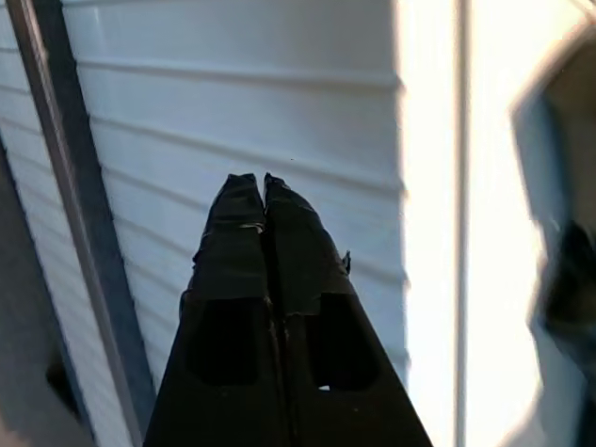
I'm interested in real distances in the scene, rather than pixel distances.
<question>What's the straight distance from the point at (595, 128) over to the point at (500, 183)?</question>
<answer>0.8 in</answer>
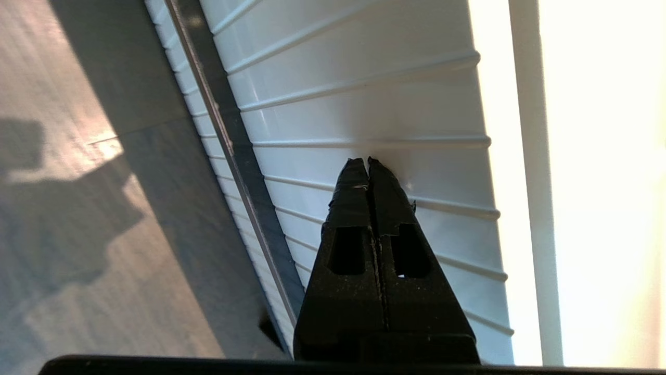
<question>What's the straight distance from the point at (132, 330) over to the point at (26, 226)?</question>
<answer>6.7 in</answer>
